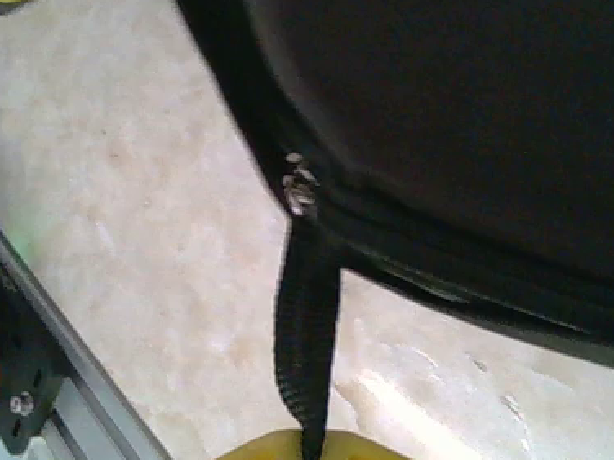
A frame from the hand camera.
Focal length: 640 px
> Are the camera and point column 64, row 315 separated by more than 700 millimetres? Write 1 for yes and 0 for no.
0
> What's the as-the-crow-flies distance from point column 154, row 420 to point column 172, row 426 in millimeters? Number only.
14
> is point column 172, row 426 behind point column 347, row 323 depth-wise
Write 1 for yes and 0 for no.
1
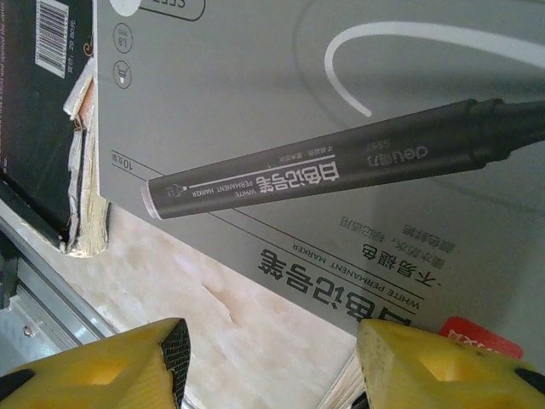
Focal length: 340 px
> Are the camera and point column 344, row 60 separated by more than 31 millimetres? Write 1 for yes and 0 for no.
1
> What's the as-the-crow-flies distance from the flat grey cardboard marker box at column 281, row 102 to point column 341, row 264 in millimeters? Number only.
44
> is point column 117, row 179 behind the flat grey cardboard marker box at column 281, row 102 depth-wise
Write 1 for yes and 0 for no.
1
